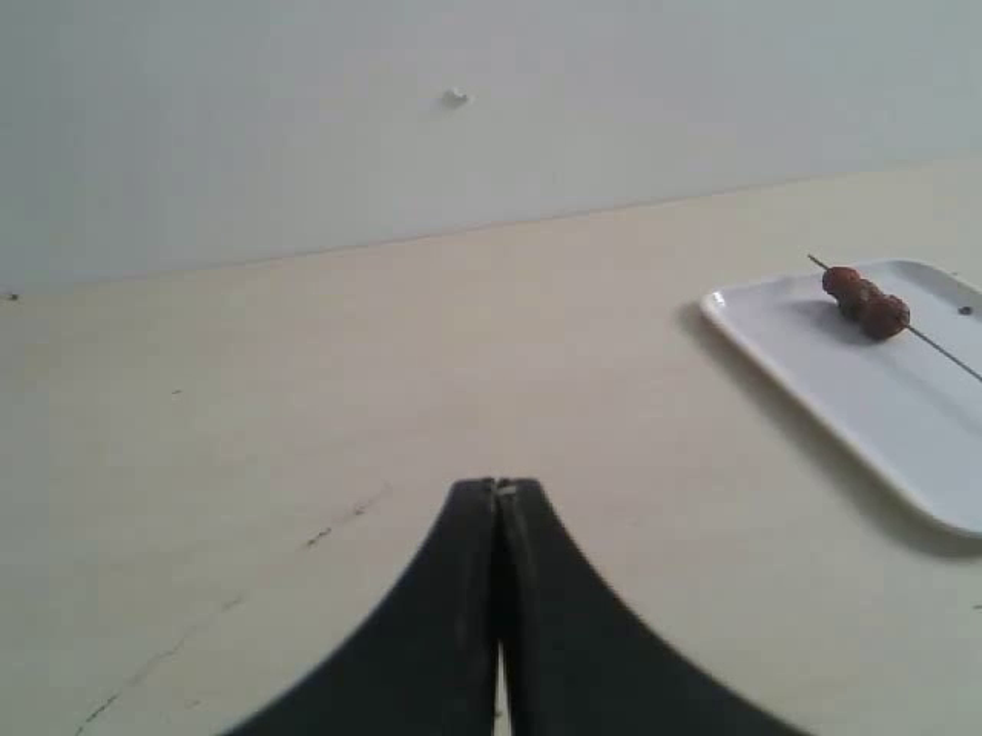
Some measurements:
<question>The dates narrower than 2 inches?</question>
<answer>yes</answer>
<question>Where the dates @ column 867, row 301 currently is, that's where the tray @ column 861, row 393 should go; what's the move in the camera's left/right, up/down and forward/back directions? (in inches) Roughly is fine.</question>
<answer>right 2 inches, up 2 inches, forward 3 inches</answer>
